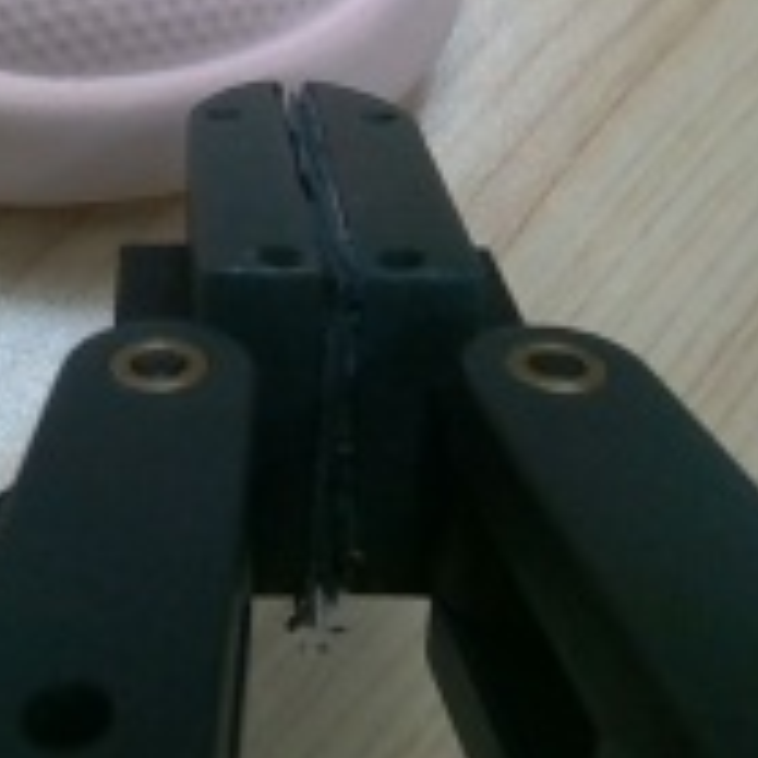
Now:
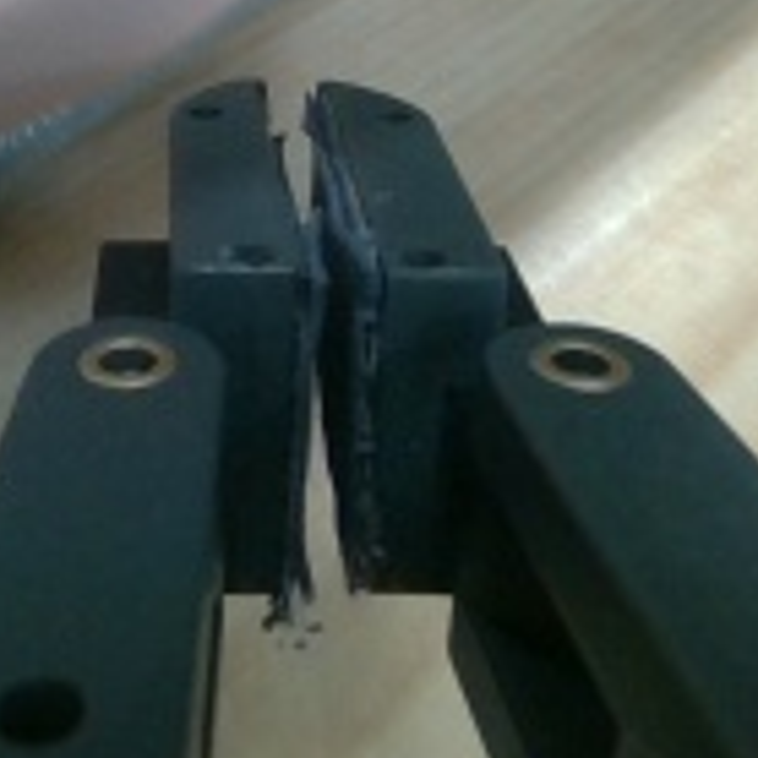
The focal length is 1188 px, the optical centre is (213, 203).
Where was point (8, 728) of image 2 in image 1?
on the gripper
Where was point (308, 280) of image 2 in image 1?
on the gripper
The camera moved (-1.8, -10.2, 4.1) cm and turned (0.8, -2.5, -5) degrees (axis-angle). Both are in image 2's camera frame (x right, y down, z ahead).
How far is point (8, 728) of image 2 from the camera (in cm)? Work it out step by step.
Same point in image 1: it moves with the camera, so can't triangulate
Depth ≈ 4.8 cm
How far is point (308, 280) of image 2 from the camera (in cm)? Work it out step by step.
Same point in image 1: it moves with the camera, so can't triangulate
Depth ≈ 7.8 cm
